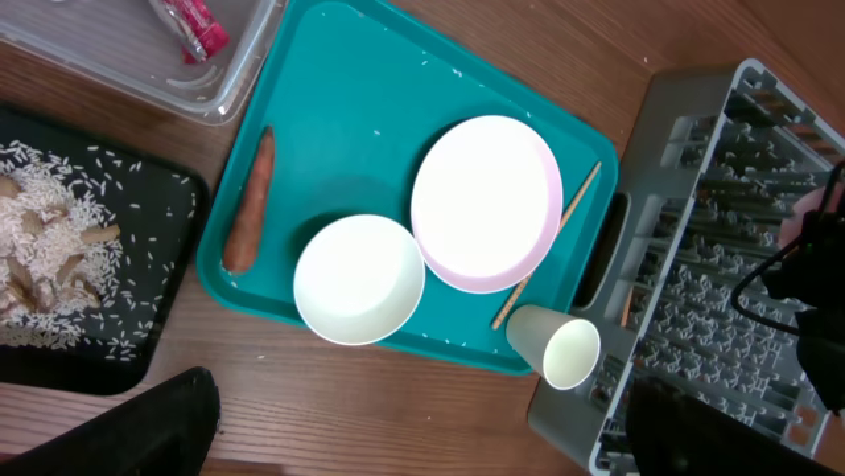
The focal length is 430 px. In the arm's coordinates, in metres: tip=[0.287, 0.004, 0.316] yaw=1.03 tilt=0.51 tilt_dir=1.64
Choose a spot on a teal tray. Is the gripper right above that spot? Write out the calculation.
Teal tray: at (371, 83)
Where the gripper would land: (274, 219)
Offset right in the picture: about 0.092 m
Offset up in the picture: about 0.122 m
Picture right, in the arm's axes = (cos(yaw), sin(yaw)) = (cos(1.03), sin(1.03)) = (0.515, 0.857)
Picture up, in the arm's axes = (-sin(yaw), cos(yaw)) = (-0.857, 0.515)
Move = offset right * picture right + offset up * picture up = 0.092 * (0.515, 0.857) + 0.122 * (-0.857, 0.515) = (-0.057, 0.142) m
New position = tip + move = (0.287, 0.004) + (-0.057, 0.142) = (0.230, 0.146) m
Length of the move = sqrt((-0.057)^2 + 0.142^2) = 0.153 m
Lined up (within 0.02 m)? 0.153 >= 0.02, so no
